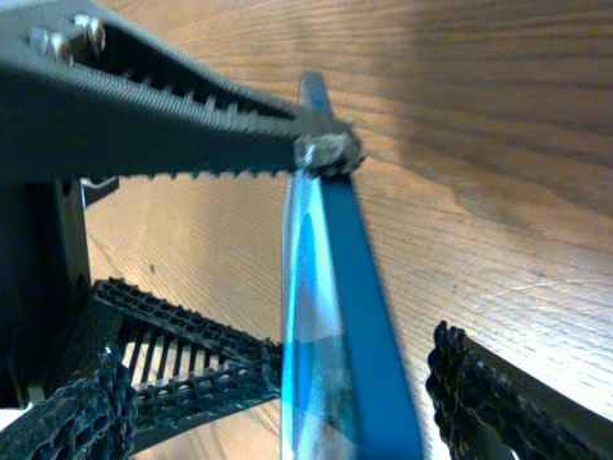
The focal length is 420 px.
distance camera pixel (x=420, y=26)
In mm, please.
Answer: Pixel (x=420, y=26) sits about 239 mm away.
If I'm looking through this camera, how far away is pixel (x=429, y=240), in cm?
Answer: The depth is 22.2 cm.
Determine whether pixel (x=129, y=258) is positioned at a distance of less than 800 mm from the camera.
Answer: Yes.
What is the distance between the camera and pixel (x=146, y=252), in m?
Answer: The depth is 0.498 m.
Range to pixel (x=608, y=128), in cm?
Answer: The depth is 17.1 cm.
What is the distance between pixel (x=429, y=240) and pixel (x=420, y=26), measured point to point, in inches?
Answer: Around 4.8 in, point to point.
